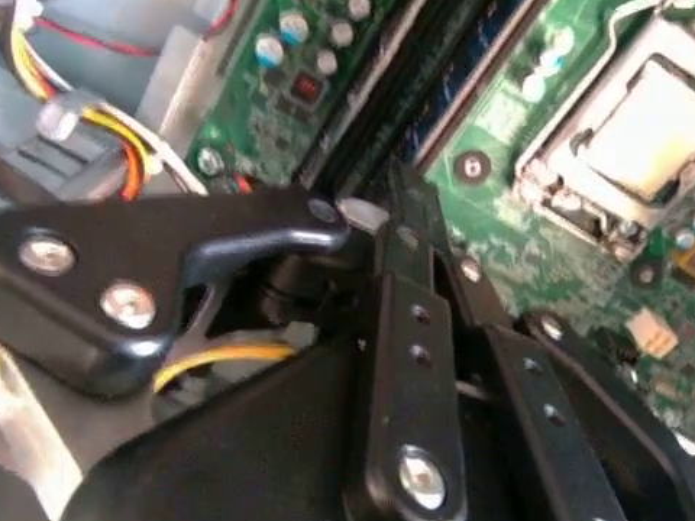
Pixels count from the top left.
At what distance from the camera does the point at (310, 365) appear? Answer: Roughly 8 centimeters
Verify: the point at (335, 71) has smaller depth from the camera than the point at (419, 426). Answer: No
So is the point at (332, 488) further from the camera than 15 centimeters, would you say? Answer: No
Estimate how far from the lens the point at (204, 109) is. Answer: Roughly 19 centimeters
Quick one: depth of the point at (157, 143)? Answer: Roughly 17 centimeters
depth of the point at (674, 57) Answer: Roughly 16 centimeters
